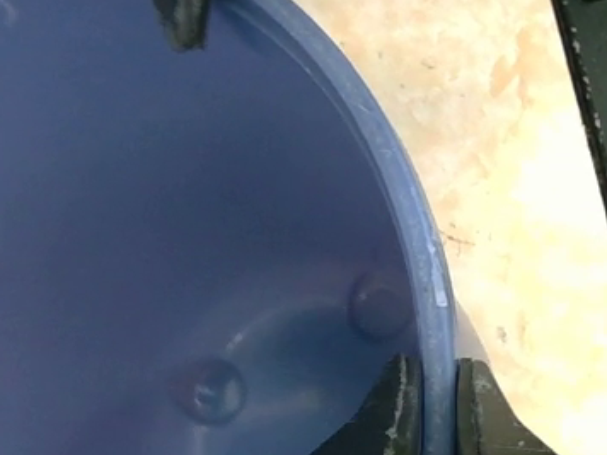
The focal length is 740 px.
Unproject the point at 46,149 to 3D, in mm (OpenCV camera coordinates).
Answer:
(-84, -26, 269)

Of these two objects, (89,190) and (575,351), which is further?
(575,351)

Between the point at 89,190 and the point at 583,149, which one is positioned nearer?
the point at 89,190

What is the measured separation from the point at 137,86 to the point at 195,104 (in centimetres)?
1.9

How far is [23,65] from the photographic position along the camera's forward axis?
243mm

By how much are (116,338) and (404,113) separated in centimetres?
24.6

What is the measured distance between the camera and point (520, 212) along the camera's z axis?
17.35 inches

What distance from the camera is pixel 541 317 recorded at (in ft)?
1.382

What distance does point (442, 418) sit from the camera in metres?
0.128

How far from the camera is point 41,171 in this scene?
0.898ft

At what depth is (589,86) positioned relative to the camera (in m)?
0.449

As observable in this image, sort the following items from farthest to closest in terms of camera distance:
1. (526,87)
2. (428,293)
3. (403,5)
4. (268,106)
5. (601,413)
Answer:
(403,5), (526,87), (601,413), (268,106), (428,293)

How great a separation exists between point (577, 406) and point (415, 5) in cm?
27.9

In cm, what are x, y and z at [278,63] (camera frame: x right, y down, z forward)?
(-0.5, -4.2, 19.9)

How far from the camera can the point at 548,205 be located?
0.438 metres

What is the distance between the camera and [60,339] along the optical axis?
304mm

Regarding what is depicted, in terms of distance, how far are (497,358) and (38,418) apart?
24.6cm

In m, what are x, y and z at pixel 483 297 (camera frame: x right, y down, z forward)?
(0.109, 0.042, 0.433)

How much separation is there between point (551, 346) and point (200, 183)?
247 millimetres

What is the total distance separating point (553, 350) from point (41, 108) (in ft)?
0.981

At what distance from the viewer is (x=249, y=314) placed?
307 mm

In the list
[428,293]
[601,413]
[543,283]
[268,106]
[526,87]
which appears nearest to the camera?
[428,293]
